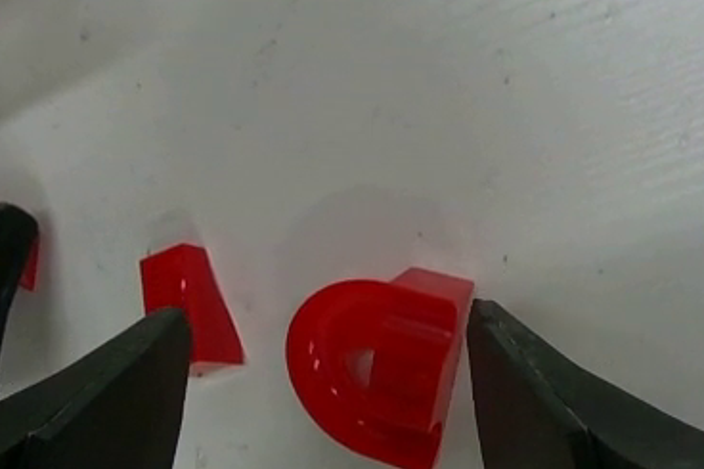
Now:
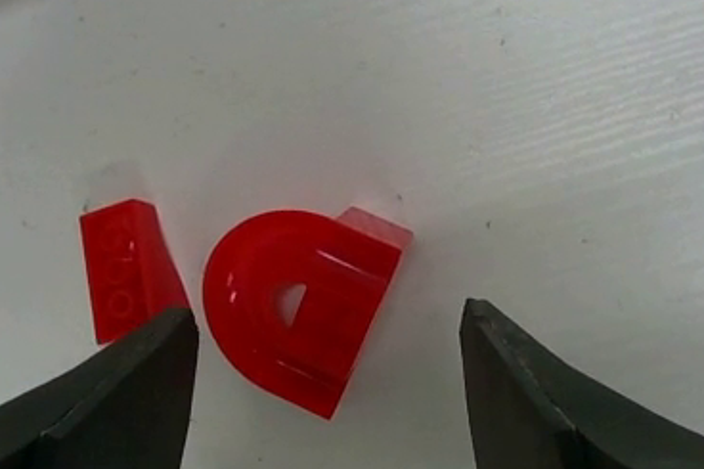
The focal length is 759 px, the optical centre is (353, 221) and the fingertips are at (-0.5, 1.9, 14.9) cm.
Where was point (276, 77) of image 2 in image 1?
[304, 128]
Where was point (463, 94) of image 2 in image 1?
[475, 134]
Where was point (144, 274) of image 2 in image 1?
[193, 310]
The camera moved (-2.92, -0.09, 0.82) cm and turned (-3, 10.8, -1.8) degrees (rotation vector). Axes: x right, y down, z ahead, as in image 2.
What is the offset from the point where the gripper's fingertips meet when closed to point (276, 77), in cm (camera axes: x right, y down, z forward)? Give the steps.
Same point in image 1: (304, 128)
Lens distortion: small
With the camera's turn undone = (304, 128) rotated by (3, -10.8, 1.8) degrees = (160, 80)
Shift in x = 160 − 276 = -116 px
Pixels from centre = 160 − 353 = -193 px
Depth = (focal length × move right − pixels from centre × move ahead) / shift = (759 × (-2.92) − (-193) × 0.82) / (-116) = (-2216.28 − (-158.26)) / (-116) = -2058.02 / (-116) = 17.7 cm
Right of the camera = (x − centre x) × depth / focal length = (276 − 353) × 17.7 / 759 = -1.8 cm
Down from the camera = (y − centre y) × depth / focal length = (77 − 221) × 17.7 / 759 = -3.4 cm
Offset = (right, down, depth) − fingertips = (-1.8, -3.4, 17.7) − (-0.5, 1.9, 14.9) = (-1.3, -5.3, 2.8) cm
Is that point where the fingertips would close? no
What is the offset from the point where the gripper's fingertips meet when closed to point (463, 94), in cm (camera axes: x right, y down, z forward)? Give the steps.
Same point in image 1: (475, 134)
Lens distortion: small
With the camera's turn undone = (475, 134) rotated by (3, -10.8, 1.8) degrees = (335, 96)
Shift in x = 335 − 463 = -128 px
Pixels from centre = 335 − 353 = -18 px
Depth = (focal length × move right − pixels from centre × move ahead) / shift = (759 × (-2.92) − (-18) × 0.82) / (-128) = (-2216.28 − (-14.76)) / (-128) = -2201.52 / (-128) = 17.2 cm
Right of the camera = (x − centre x) × depth / focal length = (463 − 353) × 17.2 / 759 = 2.5 cm
Down from the camera = (y − centre y) × depth / focal length = (94 − 221) × 17.2 / 759 = -2.9 cm
Offset = (right, down, depth) − fingertips = (2.5, -2.9, 17.2) − (-0.5, 1.9, 14.9) = (3.0, -4.8, 2.3) cm
Is that point where the fingertips would close? no
